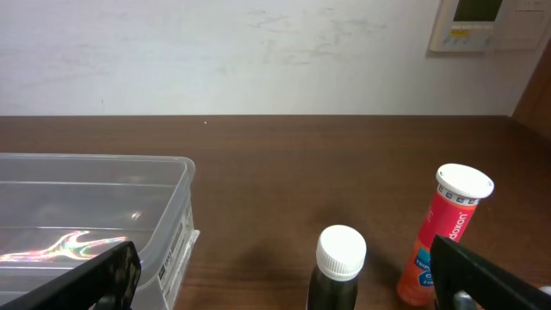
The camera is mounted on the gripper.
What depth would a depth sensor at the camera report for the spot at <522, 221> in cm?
34.3 centimetres
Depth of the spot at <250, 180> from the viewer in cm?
41.4 centimetres
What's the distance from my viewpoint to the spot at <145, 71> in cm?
57.7 centimetres
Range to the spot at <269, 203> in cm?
37.0 centimetres
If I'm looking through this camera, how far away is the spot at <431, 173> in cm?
43.2 centimetres
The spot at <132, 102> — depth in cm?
61.1 centimetres
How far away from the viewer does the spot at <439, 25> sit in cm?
52.4 centimetres
